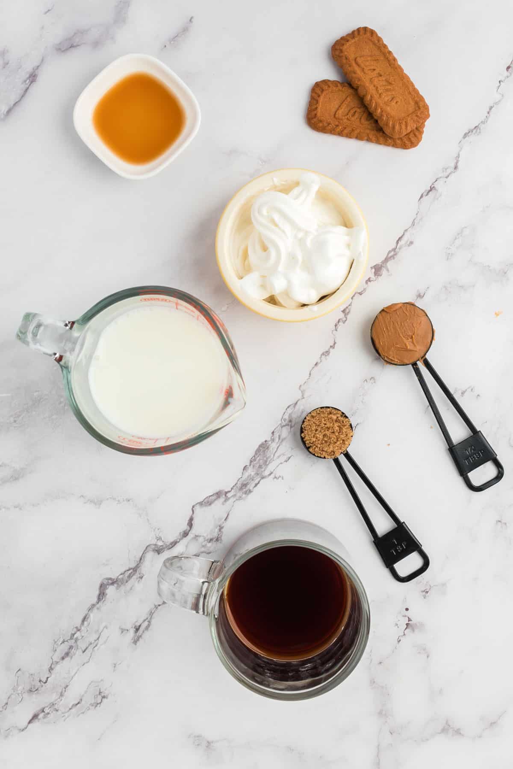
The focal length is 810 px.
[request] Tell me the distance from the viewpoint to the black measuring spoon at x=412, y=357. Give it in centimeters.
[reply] about 41 centimetres
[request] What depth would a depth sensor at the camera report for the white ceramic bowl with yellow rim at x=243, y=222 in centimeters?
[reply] about 41 centimetres
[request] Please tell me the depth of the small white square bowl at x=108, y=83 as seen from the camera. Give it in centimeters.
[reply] about 41 centimetres
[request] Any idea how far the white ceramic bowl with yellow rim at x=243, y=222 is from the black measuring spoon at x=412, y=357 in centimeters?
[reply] about 11 centimetres
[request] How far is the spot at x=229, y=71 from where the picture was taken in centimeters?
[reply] about 42 centimetres
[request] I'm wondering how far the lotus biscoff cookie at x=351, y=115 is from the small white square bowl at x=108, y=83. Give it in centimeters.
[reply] about 13 centimetres
